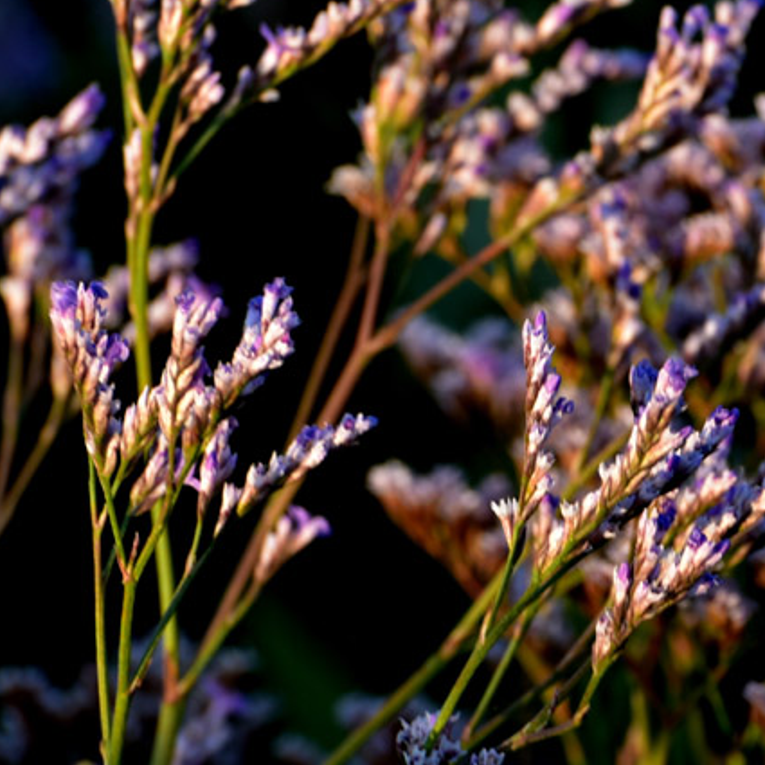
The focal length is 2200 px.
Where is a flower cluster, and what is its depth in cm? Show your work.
Pixel: (189, 405)
Edge pixels: (53, 319), (323, 524)
Size in the image = sqrt((323 - 53)**2 + (524 - 319)**2) = 339 px
Actual size ~ 4.0 cm
Depth = focal length * actual size / size in the image = 2200 * 4.0 / 339 = 26.0 cm
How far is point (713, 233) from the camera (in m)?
0.382
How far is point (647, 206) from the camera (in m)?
0.405
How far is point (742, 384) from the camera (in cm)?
36.8
